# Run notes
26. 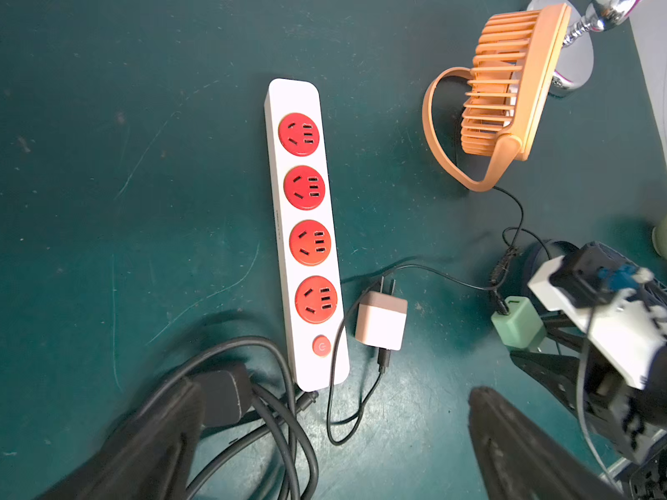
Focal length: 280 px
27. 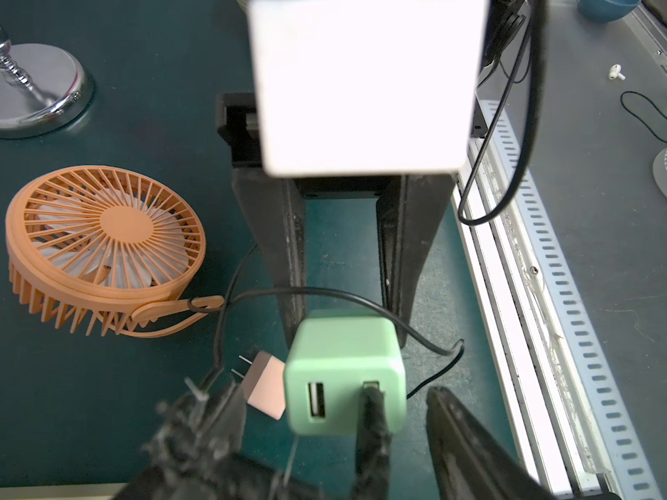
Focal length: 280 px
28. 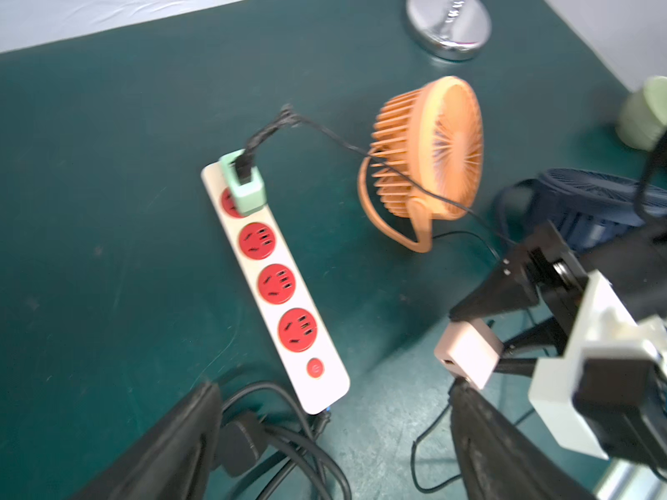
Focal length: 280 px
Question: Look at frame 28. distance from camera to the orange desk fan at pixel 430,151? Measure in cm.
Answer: 23.8

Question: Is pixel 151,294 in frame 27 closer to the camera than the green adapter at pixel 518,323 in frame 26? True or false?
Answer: true

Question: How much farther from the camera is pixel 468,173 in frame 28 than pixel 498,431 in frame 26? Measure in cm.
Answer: 21.5

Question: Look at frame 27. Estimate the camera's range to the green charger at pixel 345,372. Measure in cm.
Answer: 9.4

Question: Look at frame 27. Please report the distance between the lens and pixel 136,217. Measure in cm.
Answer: 24.0

